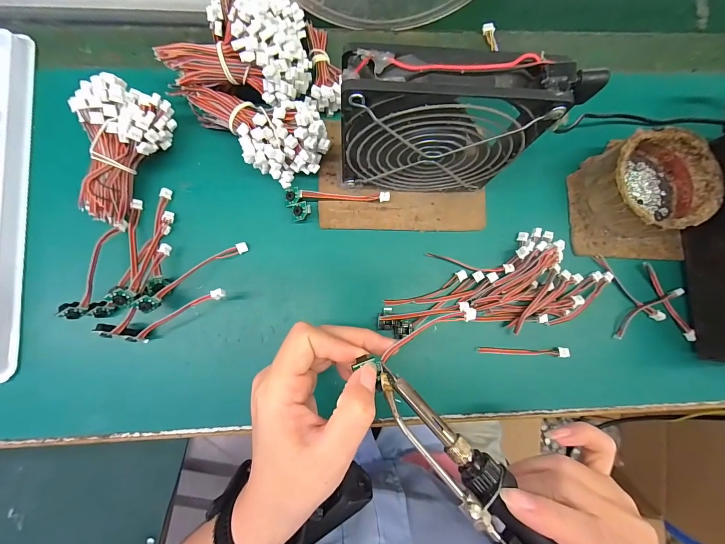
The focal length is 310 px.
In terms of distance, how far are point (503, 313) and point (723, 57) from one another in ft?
1.135

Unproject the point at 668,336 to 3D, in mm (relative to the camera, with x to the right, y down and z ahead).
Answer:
(267, 56, 274)

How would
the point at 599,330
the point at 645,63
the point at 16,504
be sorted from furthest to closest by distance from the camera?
the point at 16,504
the point at 645,63
the point at 599,330

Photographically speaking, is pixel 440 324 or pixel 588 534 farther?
pixel 440 324

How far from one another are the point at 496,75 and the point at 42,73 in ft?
1.221

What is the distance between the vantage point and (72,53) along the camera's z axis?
0.277 m

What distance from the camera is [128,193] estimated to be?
9.80 inches

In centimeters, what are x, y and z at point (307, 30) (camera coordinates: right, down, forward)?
(-4.7, -20.7, 27.0)

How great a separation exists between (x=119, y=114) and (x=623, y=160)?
1.260 feet

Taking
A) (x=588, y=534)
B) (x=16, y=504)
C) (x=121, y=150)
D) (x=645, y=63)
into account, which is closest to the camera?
(x=588, y=534)

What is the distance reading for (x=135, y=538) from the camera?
474 mm

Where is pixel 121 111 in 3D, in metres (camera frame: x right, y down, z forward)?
(-0.177, -0.117, 0.231)

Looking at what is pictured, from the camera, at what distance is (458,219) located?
272 millimetres

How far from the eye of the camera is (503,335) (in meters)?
0.271

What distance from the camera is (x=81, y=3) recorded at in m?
0.270

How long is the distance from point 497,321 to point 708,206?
0.181 metres

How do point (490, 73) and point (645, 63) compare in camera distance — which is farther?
point (645, 63)

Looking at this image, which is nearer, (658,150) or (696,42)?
(658,150)

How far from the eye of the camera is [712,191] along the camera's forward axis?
0.250m

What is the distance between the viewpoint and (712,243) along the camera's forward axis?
0.256 metres

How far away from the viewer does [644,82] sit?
303mm

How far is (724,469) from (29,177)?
124.0 centimetres

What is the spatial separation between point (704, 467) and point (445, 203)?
963mm
